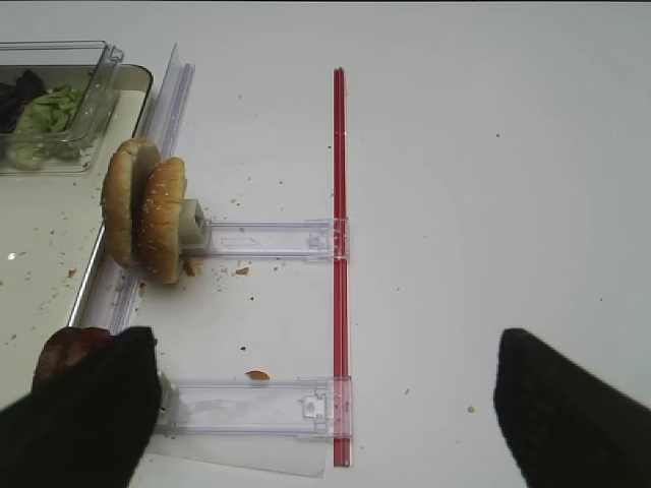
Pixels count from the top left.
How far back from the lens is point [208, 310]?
About 33.3 cm
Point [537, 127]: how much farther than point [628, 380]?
About 13.3 cm
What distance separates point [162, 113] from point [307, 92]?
About 13.3 cm
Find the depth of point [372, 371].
About 30.8 cm
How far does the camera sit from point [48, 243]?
About 36.1 cm
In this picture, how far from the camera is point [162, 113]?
About 44.6 cm
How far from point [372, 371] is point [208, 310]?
About 11.6 cm
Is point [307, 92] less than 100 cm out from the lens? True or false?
True
